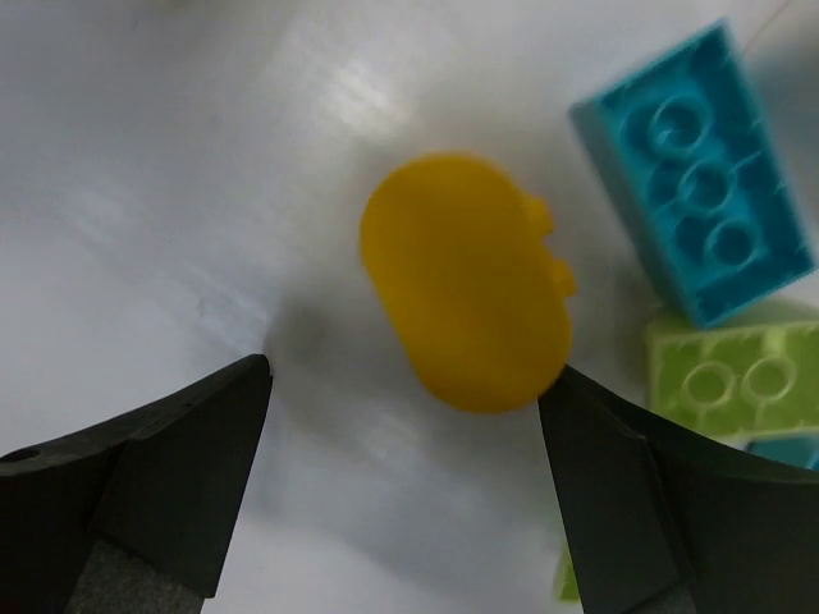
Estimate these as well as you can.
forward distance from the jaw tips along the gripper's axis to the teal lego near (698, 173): 16 millimeters
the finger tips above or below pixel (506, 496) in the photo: above
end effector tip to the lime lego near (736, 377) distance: 90 millimeters
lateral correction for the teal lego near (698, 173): right
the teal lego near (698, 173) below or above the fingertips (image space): above
